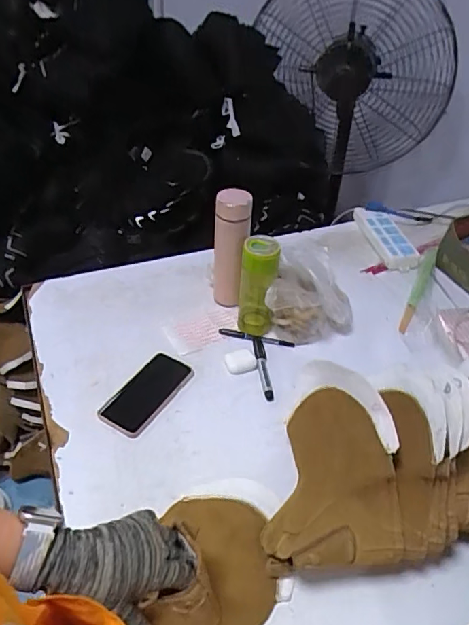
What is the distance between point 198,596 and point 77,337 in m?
0.591

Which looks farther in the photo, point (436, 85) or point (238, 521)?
point (436, 85)

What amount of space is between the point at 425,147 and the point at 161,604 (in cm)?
146.5

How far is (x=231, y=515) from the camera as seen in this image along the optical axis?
68.4cm

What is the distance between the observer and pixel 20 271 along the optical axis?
5.569 feet

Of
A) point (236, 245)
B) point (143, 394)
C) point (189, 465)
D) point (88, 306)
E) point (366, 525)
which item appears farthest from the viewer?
point (88, 306)

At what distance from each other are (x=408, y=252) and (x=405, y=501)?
2.309 ft

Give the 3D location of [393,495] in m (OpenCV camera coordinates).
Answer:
(0.185, 0.213, 0.585)

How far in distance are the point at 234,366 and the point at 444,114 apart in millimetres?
1034

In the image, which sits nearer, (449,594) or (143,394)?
(449,594)

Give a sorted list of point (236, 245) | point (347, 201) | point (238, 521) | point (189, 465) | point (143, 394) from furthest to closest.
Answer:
1. point (347, 201)
2. point (236, 245)
3. point (143, 394)
4. point (189, 465)
5. point (238, 521)

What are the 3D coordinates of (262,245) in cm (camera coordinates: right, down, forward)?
(4.9, -11.6, 87.1)

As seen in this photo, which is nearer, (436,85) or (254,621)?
(254,621)

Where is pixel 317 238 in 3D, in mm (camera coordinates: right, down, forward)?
(205, -185, 1246)

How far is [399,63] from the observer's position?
134.1cm

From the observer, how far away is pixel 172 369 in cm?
88.6

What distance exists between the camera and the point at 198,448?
778mm

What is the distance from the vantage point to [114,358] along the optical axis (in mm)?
926

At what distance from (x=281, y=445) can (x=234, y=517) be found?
0.137m

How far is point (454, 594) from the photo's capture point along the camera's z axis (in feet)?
2.039

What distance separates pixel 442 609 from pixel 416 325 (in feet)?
1.730

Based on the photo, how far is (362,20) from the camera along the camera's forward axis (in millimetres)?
1285

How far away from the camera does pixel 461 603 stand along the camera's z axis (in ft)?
2.008
